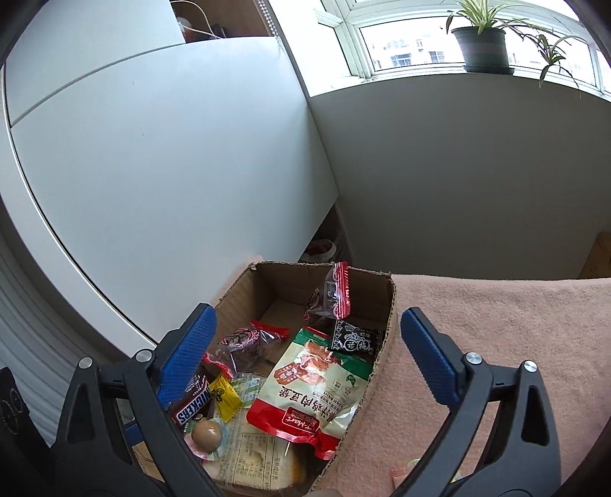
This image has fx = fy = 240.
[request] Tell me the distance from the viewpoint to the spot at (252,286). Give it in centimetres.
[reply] 26.0
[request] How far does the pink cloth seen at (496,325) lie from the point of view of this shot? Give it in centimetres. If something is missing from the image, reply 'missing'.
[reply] 15.5
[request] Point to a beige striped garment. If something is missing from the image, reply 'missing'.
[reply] missing
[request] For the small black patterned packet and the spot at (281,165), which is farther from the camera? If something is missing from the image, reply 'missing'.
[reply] spot at (281,165)
